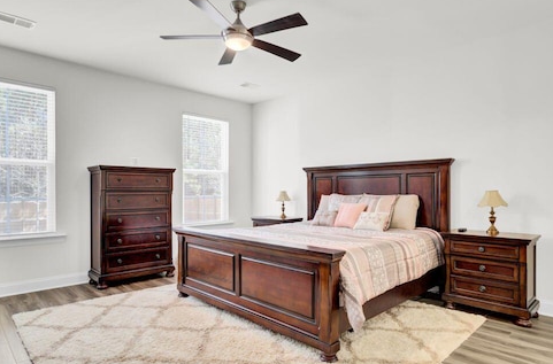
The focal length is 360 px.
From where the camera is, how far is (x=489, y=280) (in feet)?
11.1

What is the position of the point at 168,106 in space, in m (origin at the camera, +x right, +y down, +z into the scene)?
(-1.63, -1.13, 5.53)

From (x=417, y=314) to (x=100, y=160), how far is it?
4.21m

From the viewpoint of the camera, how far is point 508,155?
377 centimetres

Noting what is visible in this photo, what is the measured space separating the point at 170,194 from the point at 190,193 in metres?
0.85

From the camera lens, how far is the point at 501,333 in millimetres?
2979

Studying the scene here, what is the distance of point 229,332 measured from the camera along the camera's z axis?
2.90 m

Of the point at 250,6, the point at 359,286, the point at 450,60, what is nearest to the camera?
the point at 359,286

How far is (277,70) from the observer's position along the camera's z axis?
4916mm

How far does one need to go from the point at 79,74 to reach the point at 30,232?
2043 millimetres

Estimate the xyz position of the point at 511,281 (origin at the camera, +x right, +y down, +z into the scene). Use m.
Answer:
(2.09, 0.90, 3.24)

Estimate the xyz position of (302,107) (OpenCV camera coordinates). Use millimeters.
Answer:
(409, -1159, 5819)

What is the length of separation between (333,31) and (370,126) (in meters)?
1.56

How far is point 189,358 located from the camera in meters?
2.45

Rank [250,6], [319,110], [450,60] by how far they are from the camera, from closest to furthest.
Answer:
1. [250,6]
2. [450,60]
3. [319,110]

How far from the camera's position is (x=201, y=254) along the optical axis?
364cm

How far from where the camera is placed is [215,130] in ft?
20.5

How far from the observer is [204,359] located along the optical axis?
243 centimetres

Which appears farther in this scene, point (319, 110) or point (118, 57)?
point (319, 110)

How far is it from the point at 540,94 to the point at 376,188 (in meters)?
1.90

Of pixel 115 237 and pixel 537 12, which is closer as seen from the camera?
pixel 537 12

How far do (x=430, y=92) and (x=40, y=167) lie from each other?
15.4ft

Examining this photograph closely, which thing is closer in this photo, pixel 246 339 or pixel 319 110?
pixel 246 339
